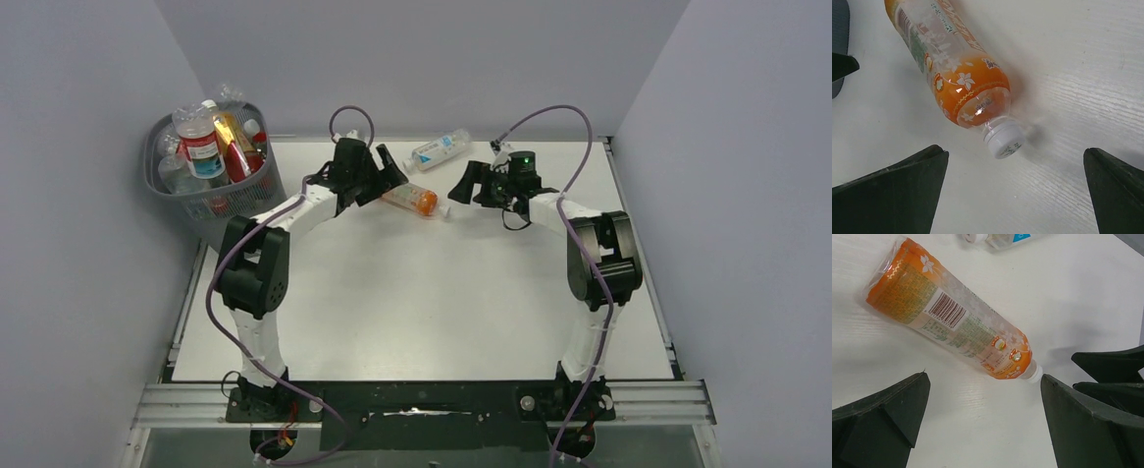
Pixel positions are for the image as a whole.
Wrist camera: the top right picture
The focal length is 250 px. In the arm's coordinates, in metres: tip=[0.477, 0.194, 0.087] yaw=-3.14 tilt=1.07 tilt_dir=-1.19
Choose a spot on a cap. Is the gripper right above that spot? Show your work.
Cap: at (1003, 140)
Going straight down, the gripper lands at: (1064, 147)
Offset right in the picture ≈ -0.030 m
Offset up in the picture ≈ 0.006 m
Picture right, in the arm's axes = (cos(yaw), sin(yaw)) = (cos(-3.14), sin(-3.14)) = (-1.000, -0.002)
Picture up, in the arm's axes = (-sin(yaw), cos(yaw)) = (0.002, -1.000)
Move = offset right · picture right + offset up · picture up = -0.030 · (-1.000, -0.002) + 0.006 · (0.002, -1.000) = (0.030, -0.006) m
New position = tip + move = (0.477, 0.194) + (0.030, -0.006) = (0.507, 0.188) m
Distance to move = √(0.030² + (-0.006)²) = 0.031 m
Lined up (within 0.02 m)? 0.031 ≥ 0.02, so no
